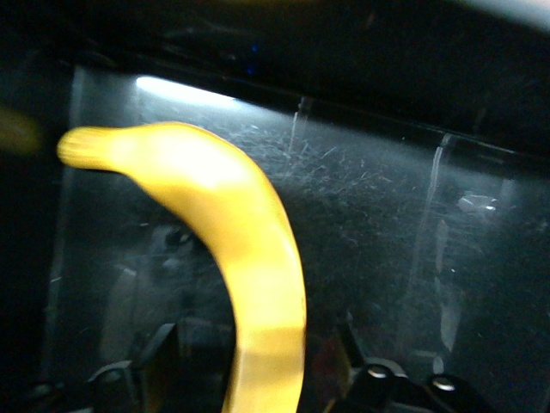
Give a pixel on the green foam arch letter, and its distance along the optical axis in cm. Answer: I can't spot any green foam arch letter.
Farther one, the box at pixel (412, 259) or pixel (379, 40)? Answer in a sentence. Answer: The box at pixel (412, 259), it's more distant.
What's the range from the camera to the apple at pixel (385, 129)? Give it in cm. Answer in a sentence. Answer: I don't see the apple anywhere in the frame.
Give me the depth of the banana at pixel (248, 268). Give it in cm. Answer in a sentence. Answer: I'd say 14 cm.
